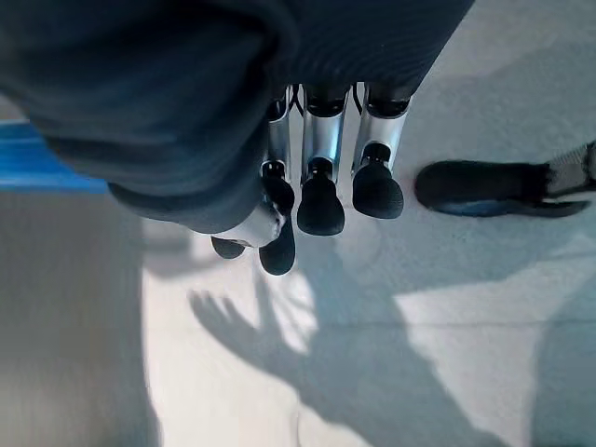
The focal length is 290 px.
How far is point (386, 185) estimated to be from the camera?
11.5 centimetres

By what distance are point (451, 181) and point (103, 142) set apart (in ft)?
1.395

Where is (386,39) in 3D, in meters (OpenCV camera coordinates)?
(0.026, -0.049, 0.074)

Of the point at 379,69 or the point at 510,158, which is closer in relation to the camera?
the point at 379,69

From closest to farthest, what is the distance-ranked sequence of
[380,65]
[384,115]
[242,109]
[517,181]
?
[242,109] → [380,65] → [384,115] → [517,181]

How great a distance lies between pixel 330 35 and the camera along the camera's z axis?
0.070 meters

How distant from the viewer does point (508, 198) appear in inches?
14.86

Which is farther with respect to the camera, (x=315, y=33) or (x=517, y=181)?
(x=517, y=181)

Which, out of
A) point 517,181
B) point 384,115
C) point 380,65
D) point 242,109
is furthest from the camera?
point 517,181

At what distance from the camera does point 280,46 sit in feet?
0.206

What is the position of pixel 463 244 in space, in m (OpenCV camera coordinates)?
(0.240, 0.010, 0.398)

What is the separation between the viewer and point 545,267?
382 millimetres

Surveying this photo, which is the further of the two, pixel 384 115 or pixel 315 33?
pixel 384 115

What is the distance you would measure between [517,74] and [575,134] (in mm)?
109

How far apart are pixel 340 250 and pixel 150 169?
0.369 metres

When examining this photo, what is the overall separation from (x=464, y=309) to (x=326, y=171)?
0.365 metres

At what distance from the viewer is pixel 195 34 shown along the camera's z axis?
0.155ft

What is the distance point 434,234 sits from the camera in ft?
1.319

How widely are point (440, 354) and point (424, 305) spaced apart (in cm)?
6.5

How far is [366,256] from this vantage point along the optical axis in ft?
1.341

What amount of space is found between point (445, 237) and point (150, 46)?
0.430 m

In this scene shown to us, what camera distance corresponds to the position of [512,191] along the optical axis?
0.376 meters

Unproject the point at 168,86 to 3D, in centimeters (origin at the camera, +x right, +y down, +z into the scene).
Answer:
(-1.9, -2.4, 4.8)
